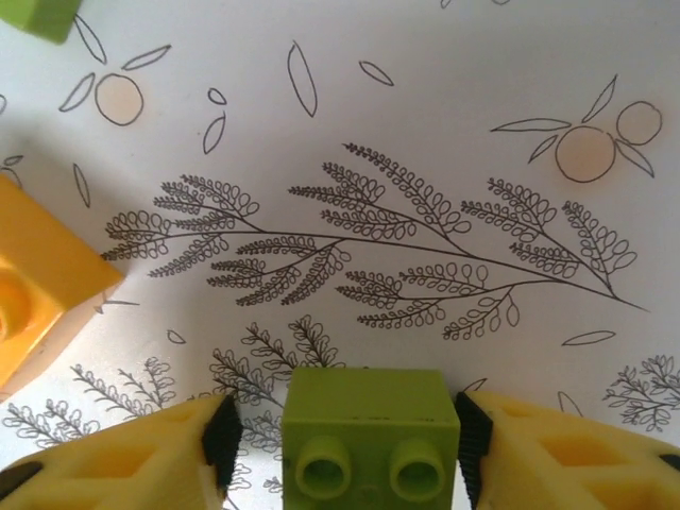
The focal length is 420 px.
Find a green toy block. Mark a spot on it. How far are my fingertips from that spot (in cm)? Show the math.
Where the fingertips would meet: at (348, 412), depth ≈ 9.3 cm
Green toy block: at (372, 435), depth ≈ 7.3 cm
Forward = object depth - fingertip depth = 7.3 - 9.3 = -2.0 cm
Right of the fingertips ≈ 0.4 cm
Down from the fingertips ≈ -0.4 cm
Straight-line distance = sqrt(forward^2 + right^2 + down^2) = sqrt((-2.0)^2 + 0.4^2 + (-0.4)^2) = 2.1 cm
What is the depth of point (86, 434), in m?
0.095
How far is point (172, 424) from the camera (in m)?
0.076
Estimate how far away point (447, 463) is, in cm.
7.4
